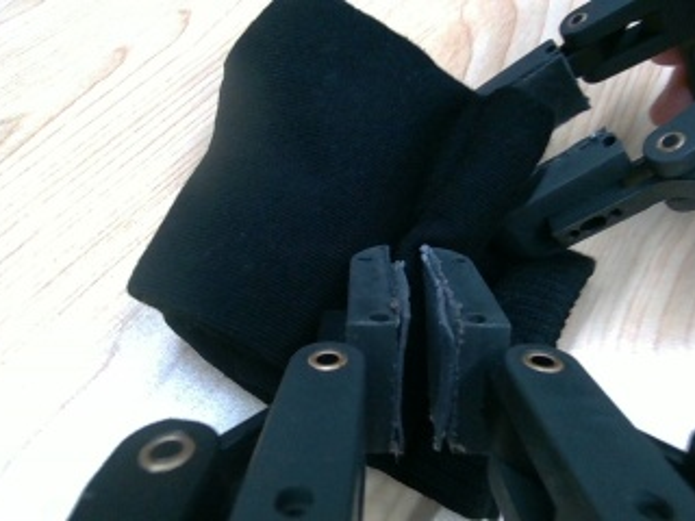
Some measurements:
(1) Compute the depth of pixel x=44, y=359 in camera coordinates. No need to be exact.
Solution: Around 0.12 metres
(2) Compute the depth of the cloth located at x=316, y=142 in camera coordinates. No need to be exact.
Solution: Around 0.11 metres
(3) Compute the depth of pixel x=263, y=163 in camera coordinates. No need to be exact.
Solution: Around 0.11 metres
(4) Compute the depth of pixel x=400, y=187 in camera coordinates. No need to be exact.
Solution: Around 0.11 metres
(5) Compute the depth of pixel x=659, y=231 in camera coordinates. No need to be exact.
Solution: Around 0.14 metres
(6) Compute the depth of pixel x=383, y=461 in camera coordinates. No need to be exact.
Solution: Around 0.09 metres
